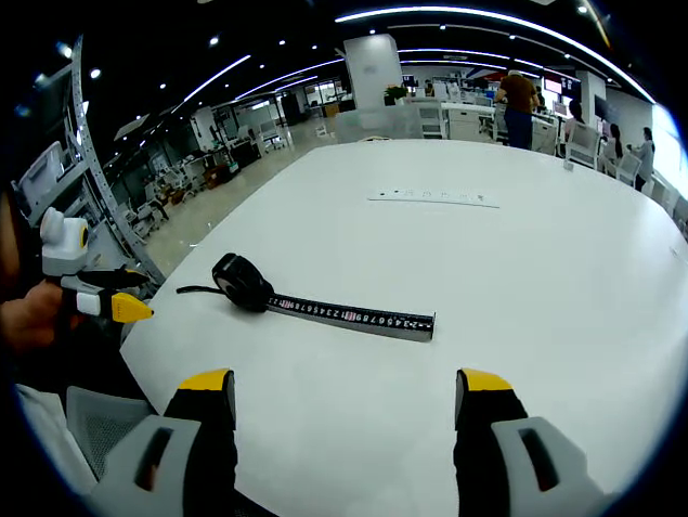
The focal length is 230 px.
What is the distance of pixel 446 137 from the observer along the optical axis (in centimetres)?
247.7

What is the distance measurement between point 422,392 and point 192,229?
11.253ft

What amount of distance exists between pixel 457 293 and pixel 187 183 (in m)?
5.539

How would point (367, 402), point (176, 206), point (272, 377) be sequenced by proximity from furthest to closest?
point (176, 206) > point (272, 377) > point (367, 402)

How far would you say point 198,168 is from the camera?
407.1 cm

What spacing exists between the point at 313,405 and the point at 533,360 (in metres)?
0.258

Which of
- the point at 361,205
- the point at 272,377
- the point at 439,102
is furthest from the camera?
the point at 439,102

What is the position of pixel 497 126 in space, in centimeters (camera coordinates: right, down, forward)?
(220.6, -194.1, 236.1)

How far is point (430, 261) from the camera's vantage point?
0.334 metres

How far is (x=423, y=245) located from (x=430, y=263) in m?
0.046

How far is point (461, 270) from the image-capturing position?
30.7 cm

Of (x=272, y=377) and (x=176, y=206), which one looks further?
(x=176, y=206)

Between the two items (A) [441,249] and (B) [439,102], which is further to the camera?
(B) [439,102]

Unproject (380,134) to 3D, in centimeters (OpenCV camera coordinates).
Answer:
(18.2, -62.1, 102.6)

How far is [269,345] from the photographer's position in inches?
11.00

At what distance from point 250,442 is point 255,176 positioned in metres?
4.226

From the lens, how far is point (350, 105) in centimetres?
496.4

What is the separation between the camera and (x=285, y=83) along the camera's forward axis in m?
4.902

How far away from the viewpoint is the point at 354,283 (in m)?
0.333

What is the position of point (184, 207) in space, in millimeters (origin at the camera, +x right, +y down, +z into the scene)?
(-3148, -1030, 3679)

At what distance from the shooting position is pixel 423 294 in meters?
0.292

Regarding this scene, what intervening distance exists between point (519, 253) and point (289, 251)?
16.30 inches

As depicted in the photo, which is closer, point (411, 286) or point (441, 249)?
point (411, 286)
